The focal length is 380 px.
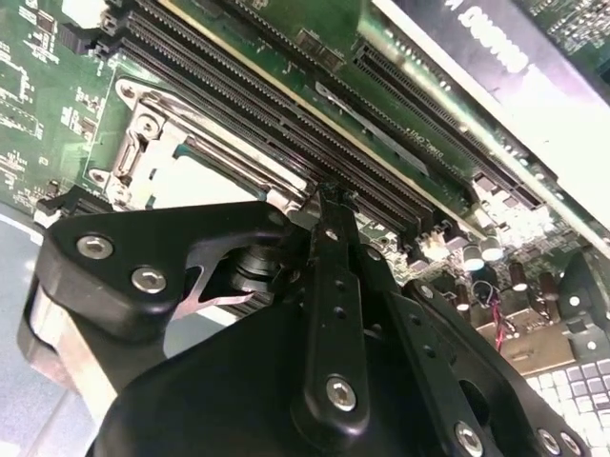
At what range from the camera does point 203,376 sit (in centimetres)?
6.2

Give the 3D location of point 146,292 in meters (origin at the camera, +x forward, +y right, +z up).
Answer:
(0.067, -0.028, -0.012)

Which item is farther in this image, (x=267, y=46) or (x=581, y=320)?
(x=581, y=320)

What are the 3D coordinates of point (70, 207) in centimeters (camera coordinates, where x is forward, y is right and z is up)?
(18.4, -11.4, 1.0)

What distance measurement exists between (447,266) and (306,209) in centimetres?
7.9

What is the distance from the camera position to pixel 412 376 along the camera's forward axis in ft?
0.24

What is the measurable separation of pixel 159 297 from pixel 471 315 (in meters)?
0.18

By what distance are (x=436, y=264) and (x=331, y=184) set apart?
0.07 meters

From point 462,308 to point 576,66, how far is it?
0.15m

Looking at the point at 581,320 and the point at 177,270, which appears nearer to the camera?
the point at 177,270

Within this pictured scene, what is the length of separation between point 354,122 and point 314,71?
0.92 inches

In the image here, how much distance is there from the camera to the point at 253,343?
7.2 cm

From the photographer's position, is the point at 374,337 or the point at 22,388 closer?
the point at 374,337

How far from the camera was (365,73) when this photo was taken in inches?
4.90

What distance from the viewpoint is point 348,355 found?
71 mm

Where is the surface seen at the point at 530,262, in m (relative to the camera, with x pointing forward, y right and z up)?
(0.173, 0.105, -0.016)

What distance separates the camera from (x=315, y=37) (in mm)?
119

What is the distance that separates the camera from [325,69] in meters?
0.13

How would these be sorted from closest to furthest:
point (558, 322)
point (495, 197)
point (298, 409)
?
point (298, 409) → point (495, 197) → point (558, 322)

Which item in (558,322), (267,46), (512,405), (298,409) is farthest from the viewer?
(558,322)

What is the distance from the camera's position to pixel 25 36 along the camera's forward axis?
0.14 metres

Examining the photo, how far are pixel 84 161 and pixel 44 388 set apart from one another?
111mm

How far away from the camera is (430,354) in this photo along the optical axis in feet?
0.27
